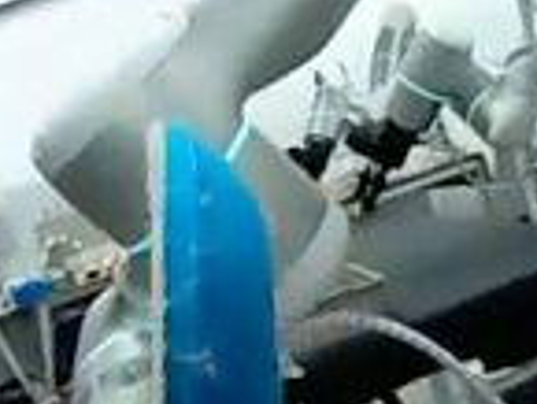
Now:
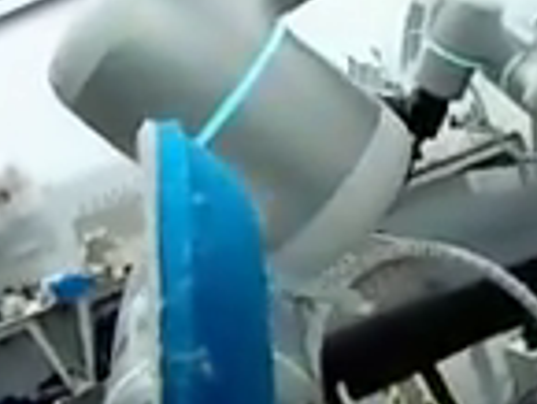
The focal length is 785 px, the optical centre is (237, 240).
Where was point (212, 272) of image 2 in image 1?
moved
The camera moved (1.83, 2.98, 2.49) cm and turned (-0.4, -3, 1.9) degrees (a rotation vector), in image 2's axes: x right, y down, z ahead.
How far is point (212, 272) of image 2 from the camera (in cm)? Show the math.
Match in image 1: it moved, so can't triangulate
Depth by eye ≈ 8.6 cm
